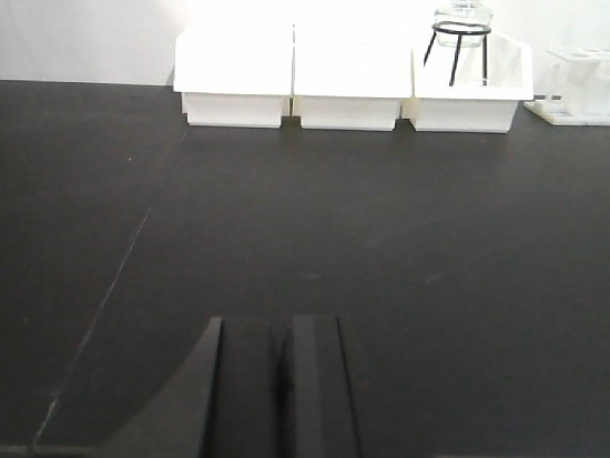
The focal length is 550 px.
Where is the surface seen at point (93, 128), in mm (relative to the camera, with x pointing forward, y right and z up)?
(707, -278, 133)

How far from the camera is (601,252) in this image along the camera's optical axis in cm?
48.9

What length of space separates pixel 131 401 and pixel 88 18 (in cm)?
74.1

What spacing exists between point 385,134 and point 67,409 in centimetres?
54.7

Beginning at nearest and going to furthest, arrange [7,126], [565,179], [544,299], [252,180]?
1. [544,299]
2. [252,180]
3. [565,179]
4. [7,126]

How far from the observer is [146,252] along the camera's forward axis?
1.473 feet

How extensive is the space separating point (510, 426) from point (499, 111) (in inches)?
20.69

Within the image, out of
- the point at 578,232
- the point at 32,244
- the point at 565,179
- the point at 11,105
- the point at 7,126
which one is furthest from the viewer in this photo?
the point at 11,105

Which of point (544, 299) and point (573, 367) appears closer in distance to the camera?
point (573, 367)

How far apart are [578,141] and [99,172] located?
1.997ft

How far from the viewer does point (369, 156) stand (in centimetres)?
66.5

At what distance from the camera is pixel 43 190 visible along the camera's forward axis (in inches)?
21.19

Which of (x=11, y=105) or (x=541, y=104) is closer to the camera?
(x=11, y=105)

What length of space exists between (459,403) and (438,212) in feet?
0.823

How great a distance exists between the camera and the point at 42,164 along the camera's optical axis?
23.43 inches

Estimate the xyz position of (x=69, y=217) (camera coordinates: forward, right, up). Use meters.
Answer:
(0.492, -0.215, 0.010)

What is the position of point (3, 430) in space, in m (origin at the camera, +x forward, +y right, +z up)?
(0.289, -0.160, -0.108)

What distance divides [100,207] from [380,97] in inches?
15.14

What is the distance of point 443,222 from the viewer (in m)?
0.525

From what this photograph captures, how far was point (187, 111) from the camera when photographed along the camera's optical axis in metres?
0.730

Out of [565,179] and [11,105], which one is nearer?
[565,179]

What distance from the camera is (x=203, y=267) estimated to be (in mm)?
434

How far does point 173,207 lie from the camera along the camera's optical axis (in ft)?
1.710
